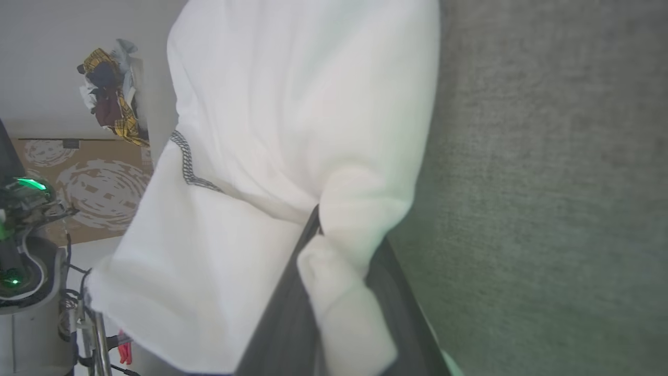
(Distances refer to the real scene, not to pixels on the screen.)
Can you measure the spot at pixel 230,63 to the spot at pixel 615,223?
0.167 metres
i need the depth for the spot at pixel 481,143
0.085 metres
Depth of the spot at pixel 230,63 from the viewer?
0.137 metres
